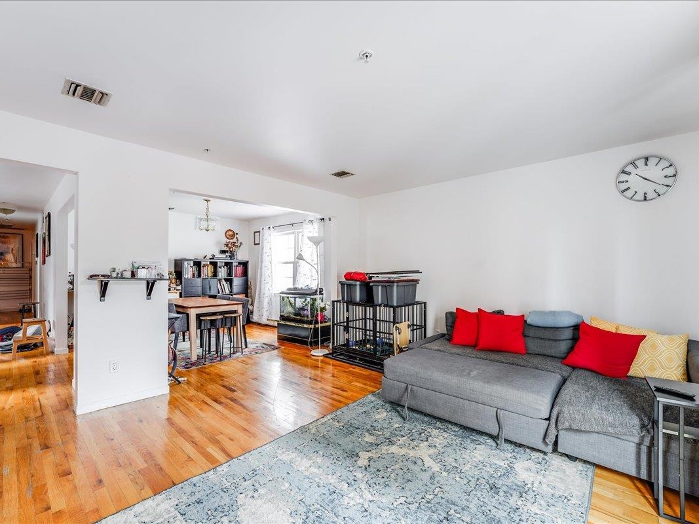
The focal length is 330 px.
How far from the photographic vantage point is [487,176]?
4.03m

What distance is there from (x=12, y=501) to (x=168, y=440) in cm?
81

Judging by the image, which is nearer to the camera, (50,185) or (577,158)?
(577,158)

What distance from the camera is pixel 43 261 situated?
21.0 ft

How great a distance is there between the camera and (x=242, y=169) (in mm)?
3834

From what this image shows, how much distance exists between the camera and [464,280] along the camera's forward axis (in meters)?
4.20

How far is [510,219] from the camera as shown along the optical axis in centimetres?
385

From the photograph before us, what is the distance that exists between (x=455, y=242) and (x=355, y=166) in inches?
64.0

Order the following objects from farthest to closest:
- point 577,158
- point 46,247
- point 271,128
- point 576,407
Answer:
point 46,247 → point 577,158 → point 271,128 → point 576,407

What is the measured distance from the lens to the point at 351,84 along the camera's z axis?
2068 mm

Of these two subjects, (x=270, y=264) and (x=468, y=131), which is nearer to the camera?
(x=468, y=131)

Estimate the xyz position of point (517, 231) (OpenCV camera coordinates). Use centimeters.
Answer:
(190, -35, 381)

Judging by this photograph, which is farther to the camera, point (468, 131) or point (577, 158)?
point (577, 158)

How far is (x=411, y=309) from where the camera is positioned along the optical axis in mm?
4494

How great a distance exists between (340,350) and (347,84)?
3.52 meters

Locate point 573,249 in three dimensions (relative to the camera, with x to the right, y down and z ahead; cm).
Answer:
(229, -13, 345)

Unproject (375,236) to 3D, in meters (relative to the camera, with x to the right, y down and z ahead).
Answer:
(0.40, -0.41, 5.24)

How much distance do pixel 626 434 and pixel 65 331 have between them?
657 cm

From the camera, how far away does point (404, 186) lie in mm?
4657

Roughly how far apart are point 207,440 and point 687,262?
162 inches

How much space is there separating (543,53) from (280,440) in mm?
2919

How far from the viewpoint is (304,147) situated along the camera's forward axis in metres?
3.13

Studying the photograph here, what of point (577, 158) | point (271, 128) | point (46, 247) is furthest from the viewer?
point (46, 247)
